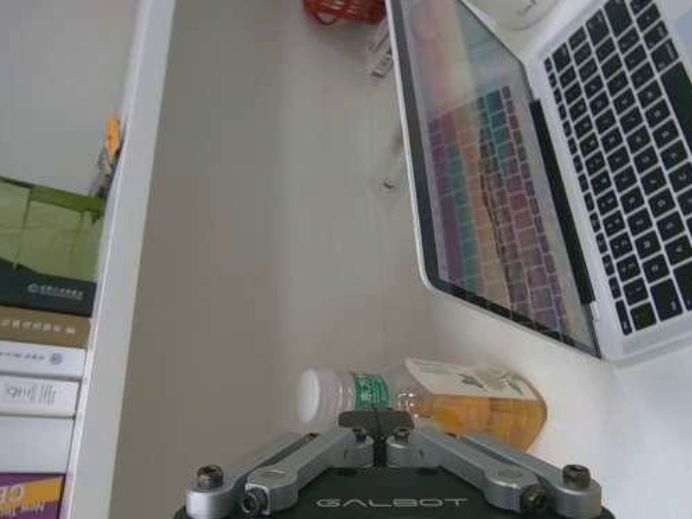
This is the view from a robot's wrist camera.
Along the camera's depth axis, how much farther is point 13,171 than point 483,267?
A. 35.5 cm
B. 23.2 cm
B. 23.2 cm
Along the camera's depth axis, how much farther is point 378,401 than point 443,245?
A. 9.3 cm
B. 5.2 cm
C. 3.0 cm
A. 9.3 cm
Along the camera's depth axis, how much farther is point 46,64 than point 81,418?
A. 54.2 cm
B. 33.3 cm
B. 33.3 cm
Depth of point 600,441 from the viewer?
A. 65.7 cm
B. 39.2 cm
B. 39.2 cm
